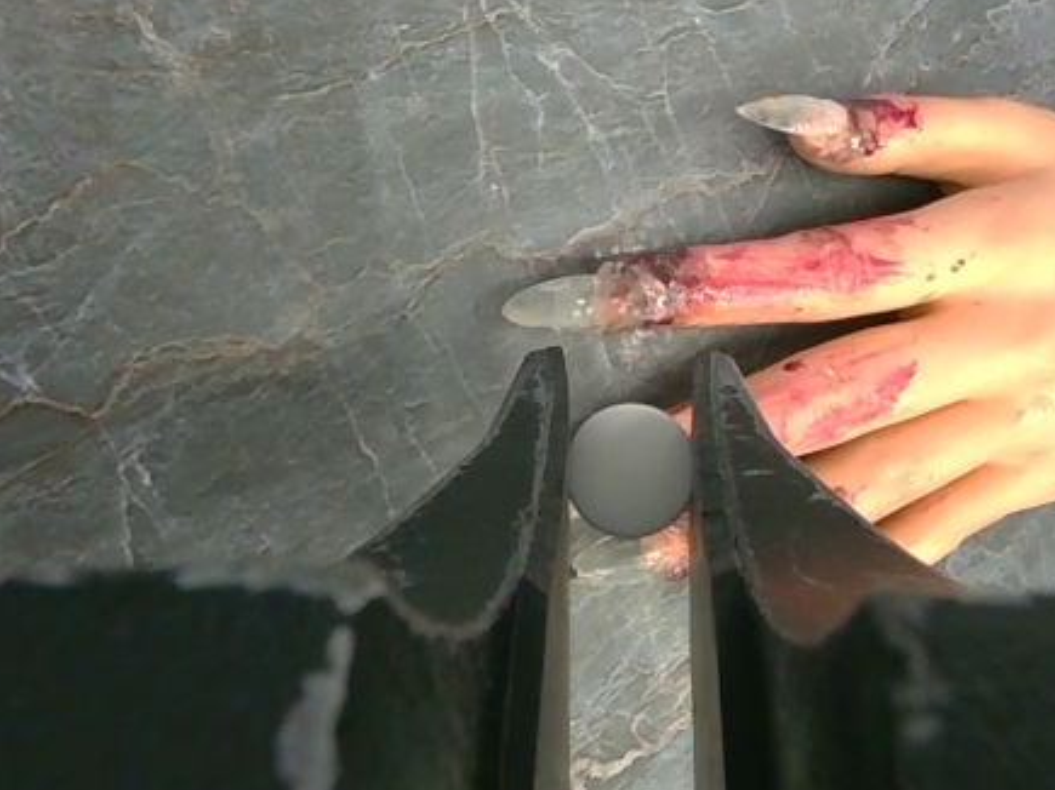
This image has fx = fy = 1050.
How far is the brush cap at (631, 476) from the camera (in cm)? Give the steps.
True size ≈ 1.6 cm
Edge pixels: (631, 403), (631, 539)
Size in pixels = 539 − 403 = 136 px
Distance from the camera = focal length × true size / size in pixels = 1050 × 1.6 / 136 = 12.4 cm
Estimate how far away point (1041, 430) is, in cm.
20.9
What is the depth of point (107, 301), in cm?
14.0
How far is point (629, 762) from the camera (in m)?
0.182
